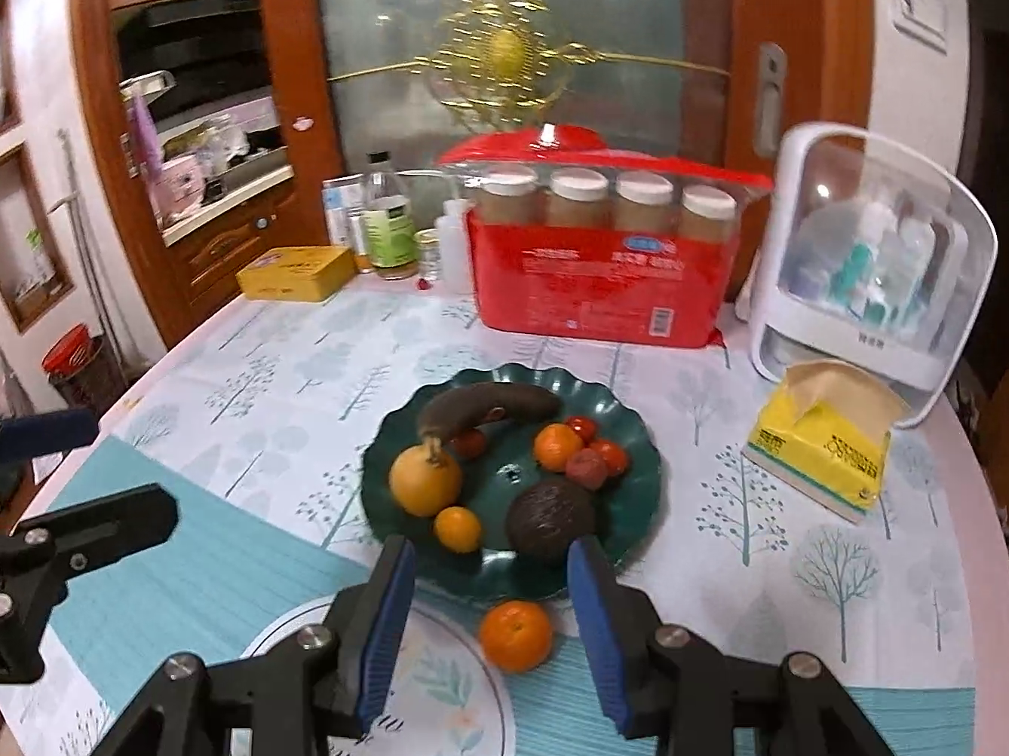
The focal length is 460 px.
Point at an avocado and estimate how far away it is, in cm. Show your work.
Pixel: (550, 518)
Edges: (511, 549), (588, 490)
Apparent span = √((588 − 511)² + (549 − 490)²) = 97 px
True span ≈ 6.4 cm
Depth = focal length × true span / apparent span = 460 × 6.4 / 97 = 30.4 cm
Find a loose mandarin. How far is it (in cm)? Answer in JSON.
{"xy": [516, 635], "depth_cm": 25.5}
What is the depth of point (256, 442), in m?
0.431
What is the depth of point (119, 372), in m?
1.180
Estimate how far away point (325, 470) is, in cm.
40.2
